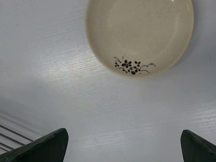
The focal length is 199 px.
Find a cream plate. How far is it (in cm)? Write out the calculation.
Pixel: (139, 28)
Edges: (86, 33), (191, 33)
Size in pixels = 191 - 86 = 105 px
Actual size ≈ 15.2 cm
Distance from the camera = focal length · actual size / size in pixels = 199 · 15.2 / 105 = 28.8 cm
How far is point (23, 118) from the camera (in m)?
0.377
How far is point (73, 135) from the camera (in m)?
0.375
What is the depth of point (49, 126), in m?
0.376
